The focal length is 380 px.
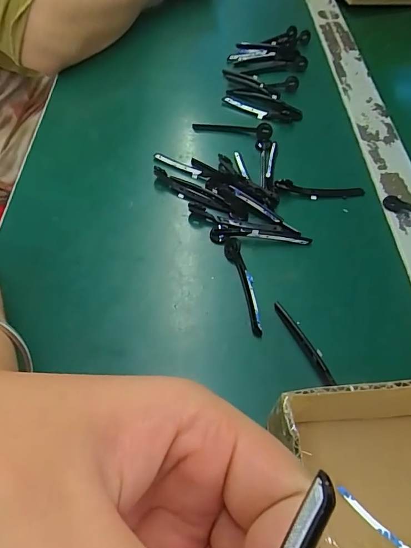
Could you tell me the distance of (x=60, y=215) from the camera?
0.304m

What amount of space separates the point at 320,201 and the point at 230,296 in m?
0.120

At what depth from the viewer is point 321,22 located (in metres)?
0.488

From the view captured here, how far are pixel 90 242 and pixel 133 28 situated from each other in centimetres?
33.0

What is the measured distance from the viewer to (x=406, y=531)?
0.184m

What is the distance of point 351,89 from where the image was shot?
15.88 inches

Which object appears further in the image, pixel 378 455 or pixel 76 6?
pixel 76 6

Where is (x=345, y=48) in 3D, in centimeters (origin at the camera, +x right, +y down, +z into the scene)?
(16.4, -26.4, 45.0)

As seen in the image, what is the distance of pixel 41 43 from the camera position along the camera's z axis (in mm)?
381

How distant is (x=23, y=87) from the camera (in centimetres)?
61.2

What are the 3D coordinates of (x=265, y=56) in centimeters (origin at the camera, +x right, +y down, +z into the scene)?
(6.6, -23.9, 42.4)

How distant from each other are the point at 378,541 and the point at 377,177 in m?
0.264

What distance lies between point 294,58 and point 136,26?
20.1cm

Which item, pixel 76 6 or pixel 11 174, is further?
pixel 11 174

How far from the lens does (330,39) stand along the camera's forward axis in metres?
0.462

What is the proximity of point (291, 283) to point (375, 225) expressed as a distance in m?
0.085

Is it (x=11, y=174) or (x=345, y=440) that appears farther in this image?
(x=11, y=174)

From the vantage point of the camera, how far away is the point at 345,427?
21.0cm

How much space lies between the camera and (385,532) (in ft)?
0.597

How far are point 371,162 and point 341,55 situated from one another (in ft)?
0.582

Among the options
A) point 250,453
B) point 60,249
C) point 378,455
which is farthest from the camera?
point 60,249

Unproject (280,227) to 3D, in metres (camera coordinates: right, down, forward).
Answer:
(0.057, -0.035, 0.290)

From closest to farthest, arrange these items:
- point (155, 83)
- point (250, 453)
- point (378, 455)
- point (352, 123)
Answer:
point (250, 453) → point (378, 455) → point (352, 123) → point (155, 83)
